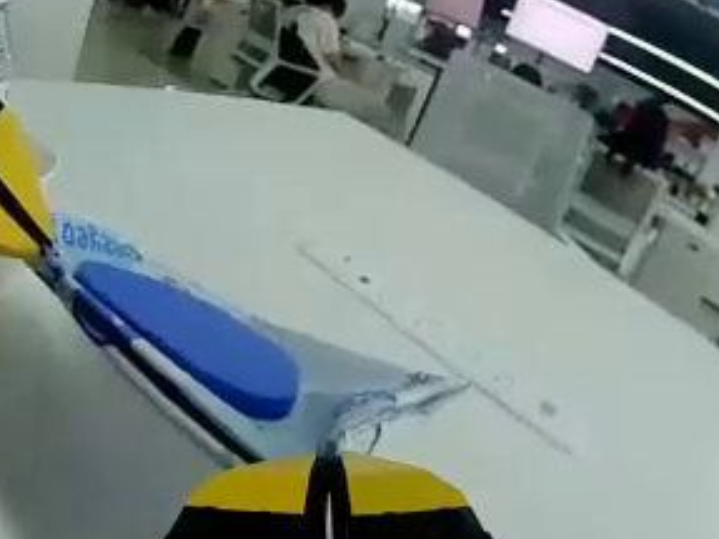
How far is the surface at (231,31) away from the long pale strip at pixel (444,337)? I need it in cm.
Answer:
approx. 383 centimetres
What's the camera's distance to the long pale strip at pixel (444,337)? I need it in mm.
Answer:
approx. 457 millimetres
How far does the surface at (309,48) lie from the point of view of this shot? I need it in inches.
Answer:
approx. 118 inches
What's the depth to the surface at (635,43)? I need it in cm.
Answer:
approx. 406 centimetres
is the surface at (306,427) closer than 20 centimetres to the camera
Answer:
yep
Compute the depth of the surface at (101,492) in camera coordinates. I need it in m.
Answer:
approx. 0.20 metres
